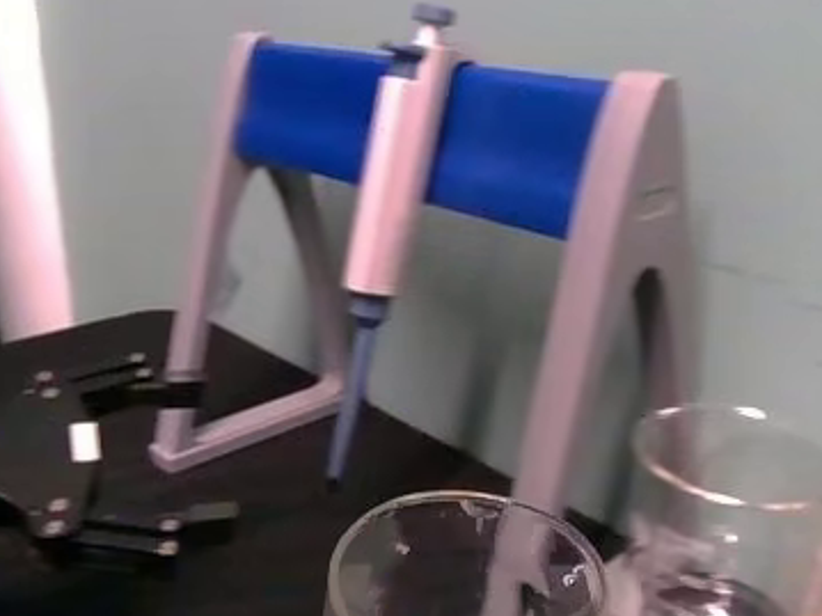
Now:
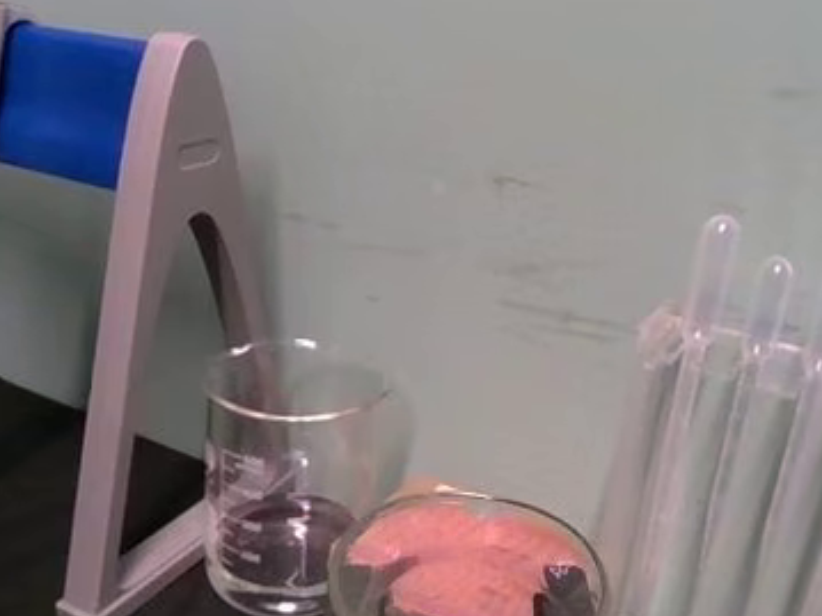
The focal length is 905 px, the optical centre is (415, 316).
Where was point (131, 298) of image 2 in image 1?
[578, 357]
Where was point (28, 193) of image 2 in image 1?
[426, 230]
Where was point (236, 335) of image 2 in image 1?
[660, 395]
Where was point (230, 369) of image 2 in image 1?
[658, 435]
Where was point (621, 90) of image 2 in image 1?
out of view
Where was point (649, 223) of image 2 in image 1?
out of view
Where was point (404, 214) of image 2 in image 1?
out of view
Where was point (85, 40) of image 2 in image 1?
[537, 80]
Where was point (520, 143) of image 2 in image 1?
out of view
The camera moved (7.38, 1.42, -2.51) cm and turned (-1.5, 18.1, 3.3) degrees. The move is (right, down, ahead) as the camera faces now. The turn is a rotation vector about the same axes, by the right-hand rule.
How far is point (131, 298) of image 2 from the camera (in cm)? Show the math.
Same point in image 1: (578, 357)
Lens distortion: small
Without the rotation = (578, 357) rotated by (1.5, -18.1, -3.3) degrees = (291, 332)
Disparity in x = 291 - 131 = 160 px
Pixels from centre = 291 - 415 = -124 px
Depth = (focal length * move right - pixels from centre * move ahead) / disparity = (905 * 7.38 - (-124) * (-2.51)) / 160 = (6678.9 - 311.24) / 160 = 6367.66 / 160 = 39.8 cm
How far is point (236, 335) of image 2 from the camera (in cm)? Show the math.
Same point in image 1: (660, 395)
Lens distortion: small
Without the rotation = (660, 395) rotated by (1.5, -18.1, -3.3) degrees = (372, 363)
Disparity in x = 372 - 236 = 136 px
Pixels from centre = 372 - 415 = -43 px
Depth = (focal length * move right - pixels from centre * move ahead) / disparity = (905 * 7.38 - (-43) * (-2.51)) / 136 = (6678.9 - 107.93) / 136 = 6570.97 / 136 = 48.3 cm
